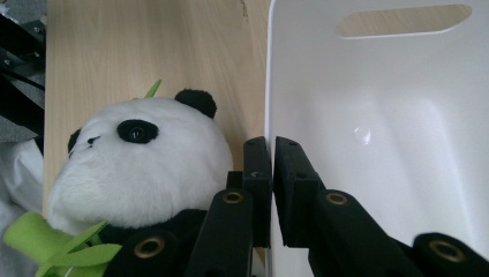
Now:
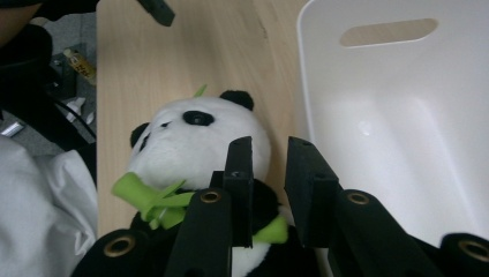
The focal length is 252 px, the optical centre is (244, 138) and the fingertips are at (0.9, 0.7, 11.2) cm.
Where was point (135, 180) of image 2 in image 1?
[37, 223]
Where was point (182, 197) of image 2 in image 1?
[95, 252]
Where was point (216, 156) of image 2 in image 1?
[153, 186]
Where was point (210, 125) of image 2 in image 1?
[150, 142]
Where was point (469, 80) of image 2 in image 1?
out of view
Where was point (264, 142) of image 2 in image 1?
[223, 160]
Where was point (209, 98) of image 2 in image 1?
[158, 102]
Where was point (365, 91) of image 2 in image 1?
[363, 90]
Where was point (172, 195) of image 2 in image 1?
[83, 246]
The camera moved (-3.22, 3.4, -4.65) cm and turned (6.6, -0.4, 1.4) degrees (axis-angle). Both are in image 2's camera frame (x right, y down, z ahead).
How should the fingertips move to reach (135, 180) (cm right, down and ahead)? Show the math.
Match in image 1: (37, 223)
Lens distortion: small
With the camera's turn undone = (37, 223) rotated by (-6.6, 0.4, -1.4) degrees = (33, 262)
Parallax in x = 33 - 135 = -102 px
Pixels from centre = 33 - 244 = -211 px
Depth = (focal length * move right - pixels from centre * move ahead) / parallax = (252 * (-3.22) - (-211) * (-4.65)) / (-102) = (-811.44 - 981.15) / (-102) = -1792.59 / (-102) = 17.6 cm
Right of the camera = (x - centre x) * depth / focal length = (135 - 244) * 17.6 / 252 = -7.6 cm
Down from the camera = (y - centre y) * depth / focal length = (180 - 138) * 17.6 / 252 = 2.9 cm
From the fingertips = (right, down, depth) - fingertips = (-7.6, 2.9, 17.6) - (0.9, 0.7, 11.2) = (-8.5, 2.2, 6.4) cm
If I closed now, would that point be between the fingertips? no
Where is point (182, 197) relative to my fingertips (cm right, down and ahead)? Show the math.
Match in image 1: (95, 252)
Lens distortion: small
With the camera's turn undone = (95, 252) rotated by (-6.6, 0.4, -1.4) degrees = (91, 292)
Parallax in y = 292 - 197 = 95 px
Pixels from centre = 292 - 138 = 154 px
Depth = (focal length * move down - pixels from centre * move ahead) / parallax = (252 * 3.4 - 154 * (-4.65)) / 95 = (856.8 - (-716.1)) / 95 = 1572.9 / 95 = 16.6 cm
Right of the camera = (x - centre x) * depth / focal length = (182 - 244) * 16.6 / 252 = -4.1 cm
Down from the camera = (y - centre y) * depth / focal length = (197 - 138) * 16.6 / 252 = 3.9 cm
From the fingertips = (right, down, depth) - fingertips = (-4.1, 3.9, 16.6) - (0.9, 0.7, 11.2) = (-5.0, 3.2, 5.4) cm
If I closed now, would that point be between the fingertips? no
